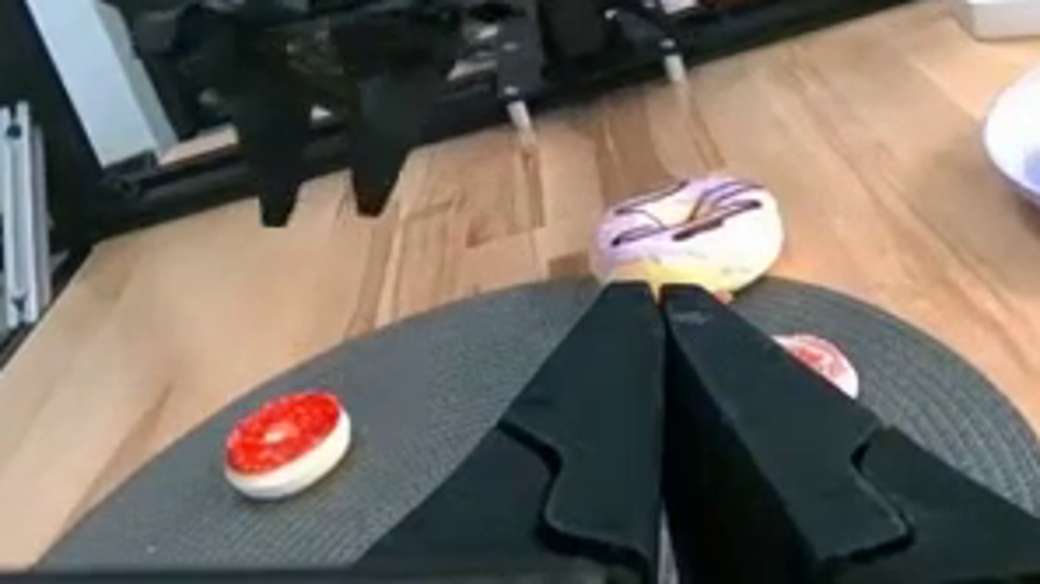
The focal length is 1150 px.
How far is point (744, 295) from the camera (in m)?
0.466
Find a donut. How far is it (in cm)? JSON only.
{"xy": [295, 438], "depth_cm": 43.0}
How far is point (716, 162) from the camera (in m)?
0.607
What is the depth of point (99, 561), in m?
0.424
